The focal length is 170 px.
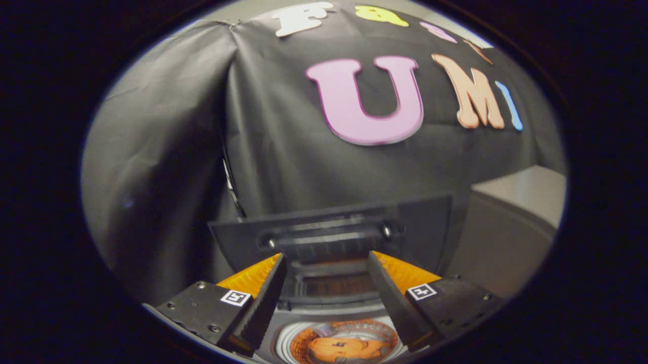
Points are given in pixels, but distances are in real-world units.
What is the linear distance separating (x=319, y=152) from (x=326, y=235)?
294mm

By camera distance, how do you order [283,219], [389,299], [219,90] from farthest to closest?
1. [219,90]
2. [283,219]
3. [389,299]

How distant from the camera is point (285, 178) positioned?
43.7 centimetres

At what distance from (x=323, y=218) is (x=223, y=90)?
0.56 m

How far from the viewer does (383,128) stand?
37.6cm

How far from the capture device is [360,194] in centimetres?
43.2

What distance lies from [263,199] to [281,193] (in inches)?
2.29

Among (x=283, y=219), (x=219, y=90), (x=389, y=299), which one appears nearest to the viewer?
(x=389, y=299)

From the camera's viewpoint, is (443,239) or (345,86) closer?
(443,239)

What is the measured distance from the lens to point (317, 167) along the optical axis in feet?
1.40

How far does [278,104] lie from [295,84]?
82mm

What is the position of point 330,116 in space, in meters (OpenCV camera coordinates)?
(0.004, -0.208, 0.382)

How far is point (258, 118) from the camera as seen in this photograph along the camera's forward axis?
1.287 feet

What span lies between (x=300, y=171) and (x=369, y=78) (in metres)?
0.35

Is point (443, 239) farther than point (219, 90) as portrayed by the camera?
No

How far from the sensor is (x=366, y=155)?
0.40 metres

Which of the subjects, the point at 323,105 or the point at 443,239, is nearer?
the point at 443,239

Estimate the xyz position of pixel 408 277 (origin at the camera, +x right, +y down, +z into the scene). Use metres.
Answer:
(0.054, 0.069, 0.087)

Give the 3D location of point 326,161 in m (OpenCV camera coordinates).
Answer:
(-0.005, -0.081, 0.418)

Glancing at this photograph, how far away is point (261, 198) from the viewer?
0.44 metres

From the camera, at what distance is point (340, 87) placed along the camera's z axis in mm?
353

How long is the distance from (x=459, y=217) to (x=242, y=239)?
57.6 centimetres

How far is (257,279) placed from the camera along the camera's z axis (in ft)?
0.29
